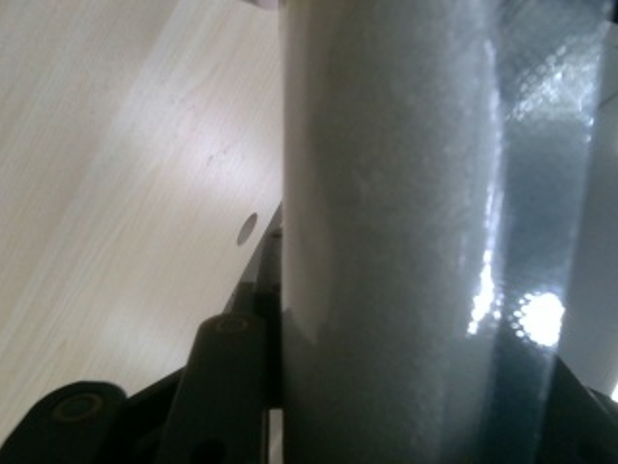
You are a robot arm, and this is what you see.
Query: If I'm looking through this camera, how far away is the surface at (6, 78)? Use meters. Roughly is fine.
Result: 0.17 meters
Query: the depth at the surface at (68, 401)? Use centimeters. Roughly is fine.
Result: 6 centimeters
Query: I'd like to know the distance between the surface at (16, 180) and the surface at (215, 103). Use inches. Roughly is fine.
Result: 7 inches
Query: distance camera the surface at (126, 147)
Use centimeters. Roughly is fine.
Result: 26 centimeters
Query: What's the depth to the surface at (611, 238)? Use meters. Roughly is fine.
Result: 2.59 meters
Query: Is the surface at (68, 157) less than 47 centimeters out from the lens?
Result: yes
